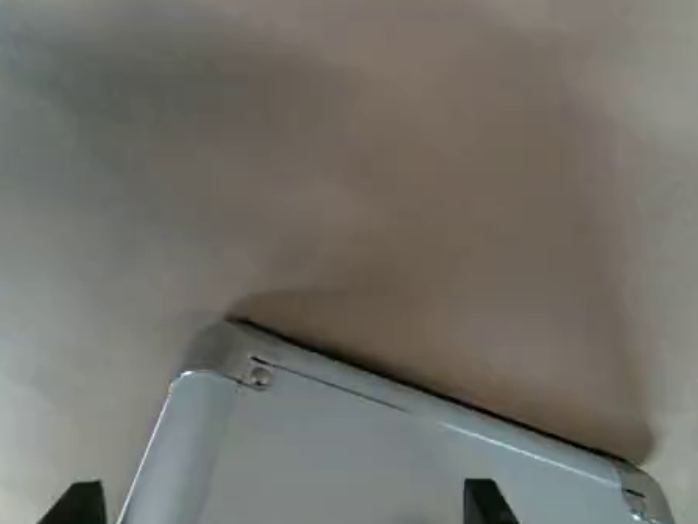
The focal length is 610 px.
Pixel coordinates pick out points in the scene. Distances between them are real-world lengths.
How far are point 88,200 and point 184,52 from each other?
0.051 meters

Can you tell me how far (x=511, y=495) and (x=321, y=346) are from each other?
0.219ft

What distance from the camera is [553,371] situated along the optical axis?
6.92 inches

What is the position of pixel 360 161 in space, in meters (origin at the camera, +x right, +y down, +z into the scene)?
(0.002, -0.023, 0.136)

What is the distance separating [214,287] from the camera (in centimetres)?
16.8

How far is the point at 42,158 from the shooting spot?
0.145 meters

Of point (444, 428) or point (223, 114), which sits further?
point (444, 428)

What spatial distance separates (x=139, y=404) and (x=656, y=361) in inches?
6.57

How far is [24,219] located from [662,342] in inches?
6.88

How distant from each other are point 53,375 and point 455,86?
0.550 ft

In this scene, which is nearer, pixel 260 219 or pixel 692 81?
pixel 692 81

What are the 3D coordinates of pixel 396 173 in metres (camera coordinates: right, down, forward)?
(0.011, -0.020, 0.137)

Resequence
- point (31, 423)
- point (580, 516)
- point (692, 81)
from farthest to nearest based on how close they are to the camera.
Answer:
point (31, 423), point (580, 516), point (692, 81)

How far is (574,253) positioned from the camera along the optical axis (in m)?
0.147

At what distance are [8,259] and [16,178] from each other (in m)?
0.032

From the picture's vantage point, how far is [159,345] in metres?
0.188

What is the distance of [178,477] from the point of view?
13.2 centimetres

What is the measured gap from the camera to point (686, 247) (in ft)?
0.466

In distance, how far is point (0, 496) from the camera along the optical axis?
27.7cm

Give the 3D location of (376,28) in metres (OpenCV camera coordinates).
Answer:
(0.005, -0.045, 0.116)

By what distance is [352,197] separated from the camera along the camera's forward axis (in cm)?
14.3

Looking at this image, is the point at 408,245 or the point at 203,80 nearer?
the point at 203,80

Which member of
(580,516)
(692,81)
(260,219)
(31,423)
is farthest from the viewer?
(31,423)
